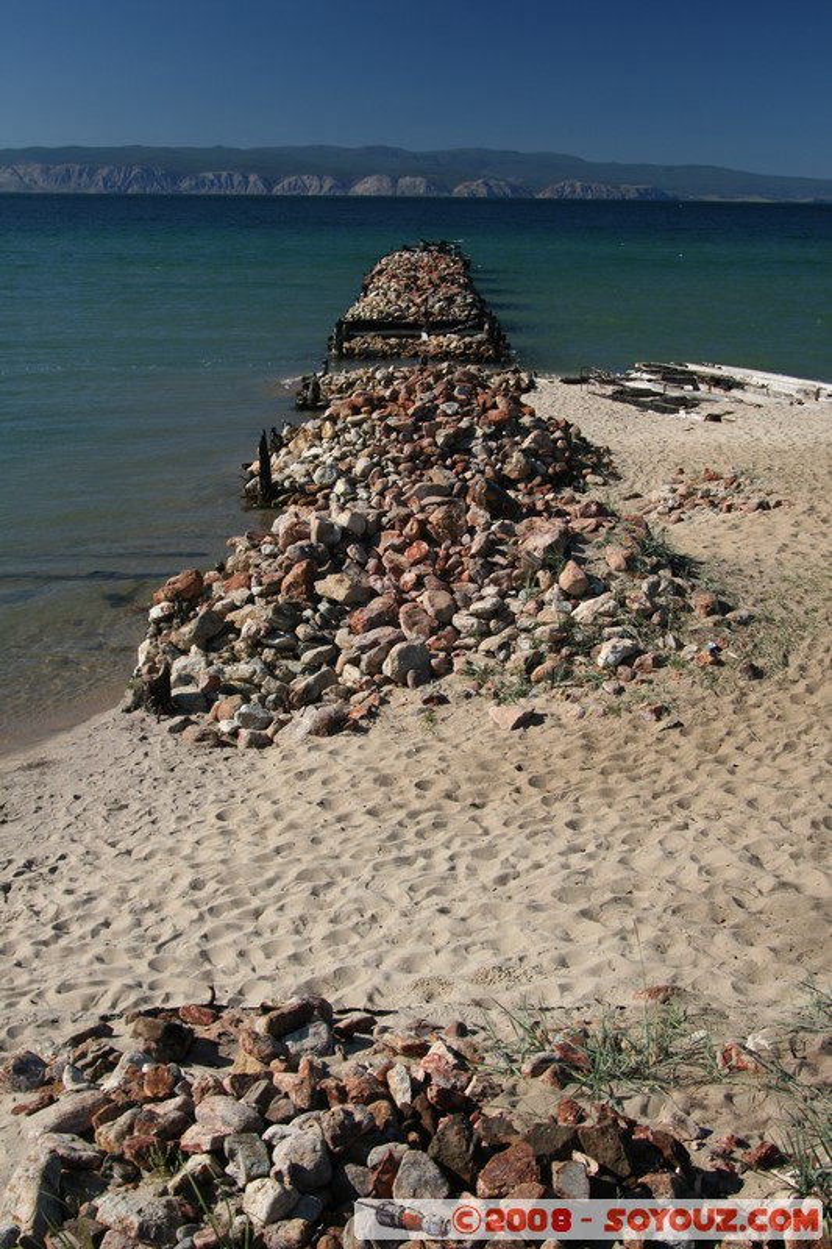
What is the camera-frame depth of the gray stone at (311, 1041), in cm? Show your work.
Edge pixels: (283, 1041), (334, 1040)
Actual size across the line of sight: about 18.6 cm
Apparent size = sqrt((334 - 283)^2 + (1041 - 1040)^2) = 51 px
Focal length: about 1120 px
Depth = focal length * actual size / apparent size = 1120 * 18.6 / 51 = 408.5 cm
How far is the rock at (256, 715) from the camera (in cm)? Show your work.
Edge pixels: (234, 716), (273, 716)
Actual size across the line of sight: about 27.3 cm
Apparent size = 273 - 234 = 39 px
Depth = focal length * actual size / apparent size = 1120 * 27.3 / 39 = 784.0 cm
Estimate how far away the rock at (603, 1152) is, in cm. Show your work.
Edge pixels: (612, 1123), (612, 1176)
Actual size across the line of sight: about 15.5 cm
Apparent size = 1176 - 1123 = 53 px
Depth = focal length * actual size / apparent size = 1120 * 15.5 / 53 = 327.5 cm
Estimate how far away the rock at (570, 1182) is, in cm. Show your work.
Edge pixels: (570, 1160), (570, 1199)
Actual size across the line of sight: about 11.2 cm
Apparent size = 1199 - 1160 = 39 px
Depth = focal length * actual size / apparent size = 1120 * 11.2 / 39 = 321.6 cm
